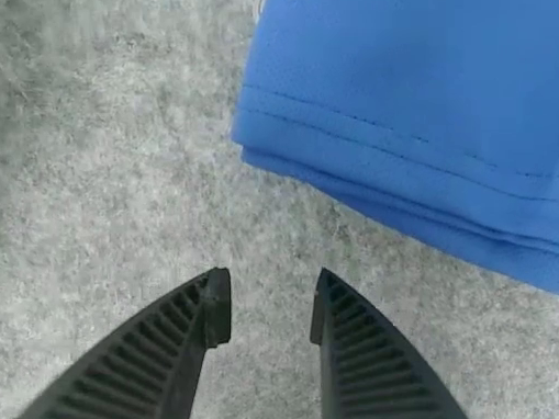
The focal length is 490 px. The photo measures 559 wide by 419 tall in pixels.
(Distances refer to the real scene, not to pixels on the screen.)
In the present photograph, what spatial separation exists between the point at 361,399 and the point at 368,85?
8.5cm

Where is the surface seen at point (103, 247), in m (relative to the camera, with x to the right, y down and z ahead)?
(-0.072, 0.016, 0.201)

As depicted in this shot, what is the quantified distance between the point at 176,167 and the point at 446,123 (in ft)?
0.347

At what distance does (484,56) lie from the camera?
0.452ft

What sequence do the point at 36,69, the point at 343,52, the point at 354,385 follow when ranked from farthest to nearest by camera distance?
the point at 36,69 → the point at 343,52 → the point at 354,385

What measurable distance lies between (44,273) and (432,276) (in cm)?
16.0

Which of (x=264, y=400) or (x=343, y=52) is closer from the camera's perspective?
(x=343, y=52)

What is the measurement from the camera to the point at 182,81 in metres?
0.193

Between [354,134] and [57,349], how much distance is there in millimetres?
155

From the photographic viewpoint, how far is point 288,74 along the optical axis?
5.43 inches

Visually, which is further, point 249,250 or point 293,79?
point 249,250

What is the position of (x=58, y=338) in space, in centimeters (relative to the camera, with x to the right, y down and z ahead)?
(-9.2, 5.4, 20.6)

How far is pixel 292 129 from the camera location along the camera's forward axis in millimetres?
140

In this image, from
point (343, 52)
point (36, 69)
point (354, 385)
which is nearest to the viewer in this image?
point (354, 385)

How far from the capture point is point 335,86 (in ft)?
0.453

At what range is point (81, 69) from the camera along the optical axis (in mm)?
191

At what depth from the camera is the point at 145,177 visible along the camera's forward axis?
19.8 centimetres

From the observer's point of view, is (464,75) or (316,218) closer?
(464,75)

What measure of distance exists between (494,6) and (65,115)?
0.510 ft

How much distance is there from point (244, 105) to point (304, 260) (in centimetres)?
8.4

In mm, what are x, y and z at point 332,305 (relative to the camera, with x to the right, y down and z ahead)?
(13, 23, 120)

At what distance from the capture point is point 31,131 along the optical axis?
19.4cm

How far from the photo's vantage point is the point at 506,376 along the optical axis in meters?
0.212
